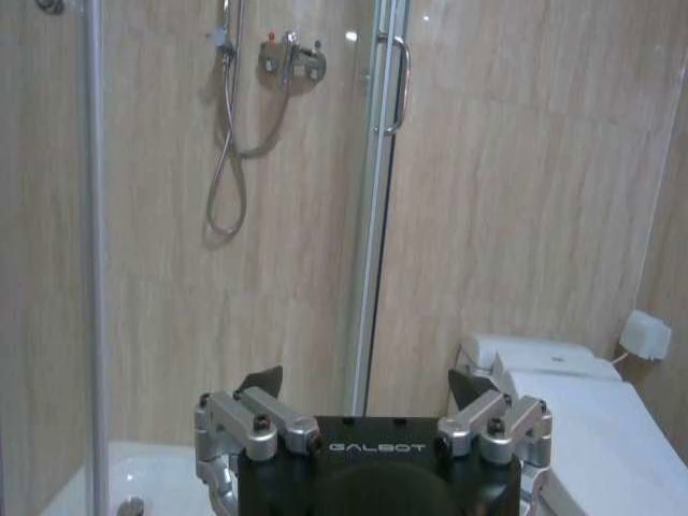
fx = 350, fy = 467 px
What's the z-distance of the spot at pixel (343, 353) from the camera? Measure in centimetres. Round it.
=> 127 cm
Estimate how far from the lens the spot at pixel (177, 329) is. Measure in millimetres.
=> 1218 mm
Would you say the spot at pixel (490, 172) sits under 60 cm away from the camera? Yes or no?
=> no
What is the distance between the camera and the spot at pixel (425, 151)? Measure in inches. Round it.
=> 49 in
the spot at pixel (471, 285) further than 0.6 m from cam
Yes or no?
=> yes
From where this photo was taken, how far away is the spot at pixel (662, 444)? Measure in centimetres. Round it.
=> 92 cm
